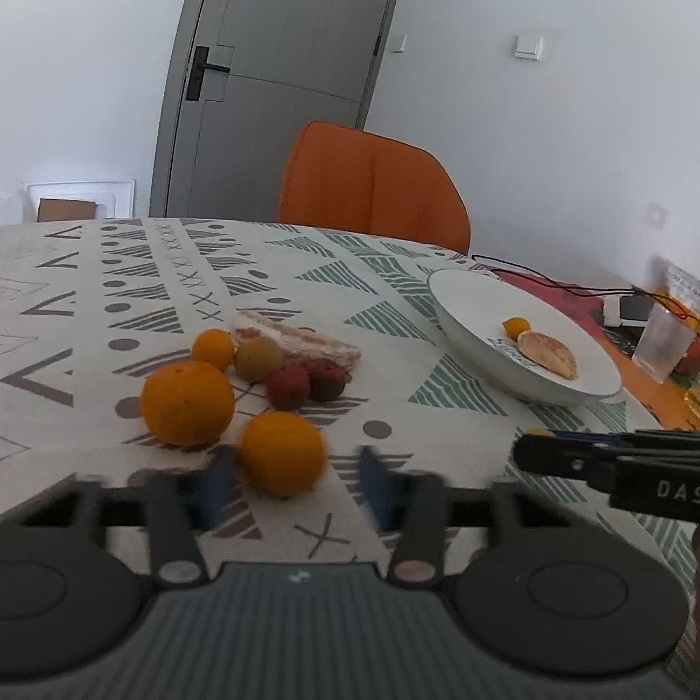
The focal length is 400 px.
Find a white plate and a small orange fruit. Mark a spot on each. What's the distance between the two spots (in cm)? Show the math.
White plate: pixel (474, 302), depth ≈ 37.4 cm
Small orange fruit: pixel (187, 399), depth ≈ 16.4 cm
Gap in the image plane ≈ 23.6 cm
Depth gap = 37.4 − 16.4 = 21.0 cm
Distance = √(gap in the image plane² + depth gap²) = √(23.6² + 21.0²) = 31.6 cm
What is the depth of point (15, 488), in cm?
13.2
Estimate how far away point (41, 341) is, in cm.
20.9
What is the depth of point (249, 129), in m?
1.44
